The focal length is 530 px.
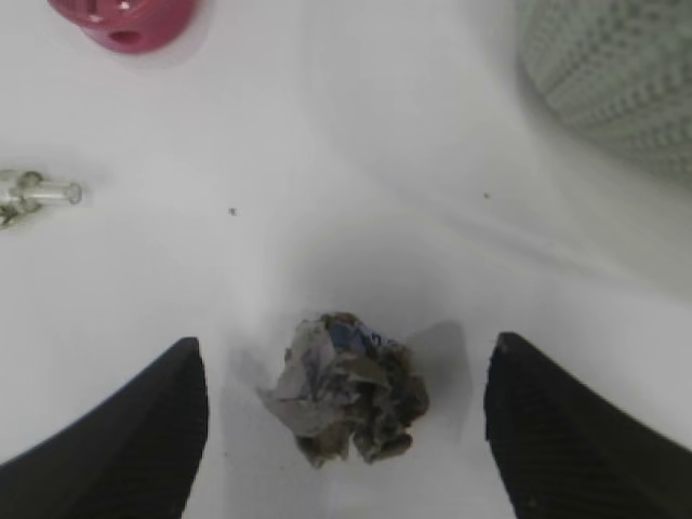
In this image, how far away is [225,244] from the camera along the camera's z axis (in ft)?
0.462

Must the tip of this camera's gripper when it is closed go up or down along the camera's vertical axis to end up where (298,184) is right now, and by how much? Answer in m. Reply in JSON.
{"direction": "up", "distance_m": 0.040}

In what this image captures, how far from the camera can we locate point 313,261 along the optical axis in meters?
0.139

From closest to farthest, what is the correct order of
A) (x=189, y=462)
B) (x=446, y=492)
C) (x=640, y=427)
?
(x=640, y=427), (x=189, y=462), (x=446, y=492)

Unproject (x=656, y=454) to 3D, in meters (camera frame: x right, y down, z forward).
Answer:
(0.042, 0.029, 0.072)

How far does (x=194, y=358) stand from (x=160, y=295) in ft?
0.128

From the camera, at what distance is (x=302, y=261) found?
0.140m

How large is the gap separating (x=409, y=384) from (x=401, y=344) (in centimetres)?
1.2

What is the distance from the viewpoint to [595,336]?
0.441ft

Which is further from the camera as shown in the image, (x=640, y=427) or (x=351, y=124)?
(x=351, y=124)

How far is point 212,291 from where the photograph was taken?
14.0 centimetres

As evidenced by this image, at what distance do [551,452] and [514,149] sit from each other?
0.078m

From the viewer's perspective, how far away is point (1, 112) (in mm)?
146

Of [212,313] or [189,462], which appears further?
[212,313]

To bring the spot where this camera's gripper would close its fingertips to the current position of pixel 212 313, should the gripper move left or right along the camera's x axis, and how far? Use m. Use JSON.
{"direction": "left", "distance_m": 0.034}

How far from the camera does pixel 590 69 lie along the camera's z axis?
0.287ft

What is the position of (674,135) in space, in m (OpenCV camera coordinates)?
(0.056, -0.018, 0.091)

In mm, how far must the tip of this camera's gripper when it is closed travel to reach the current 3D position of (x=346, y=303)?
19

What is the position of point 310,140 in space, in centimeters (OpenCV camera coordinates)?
(-1.0, -2.6, 14.1)

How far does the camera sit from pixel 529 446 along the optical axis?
0.095 metres

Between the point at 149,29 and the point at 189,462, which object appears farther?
the point at 149,29

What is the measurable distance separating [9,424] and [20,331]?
0.025 m

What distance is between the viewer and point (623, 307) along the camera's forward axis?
13.5 cm

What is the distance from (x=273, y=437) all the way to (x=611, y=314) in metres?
0.091

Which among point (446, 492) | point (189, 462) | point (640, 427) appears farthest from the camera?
point (446, 492)

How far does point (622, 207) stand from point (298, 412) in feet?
0.311

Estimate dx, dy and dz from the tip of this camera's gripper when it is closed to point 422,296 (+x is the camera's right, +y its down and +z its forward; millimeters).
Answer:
(20, -10, 16)
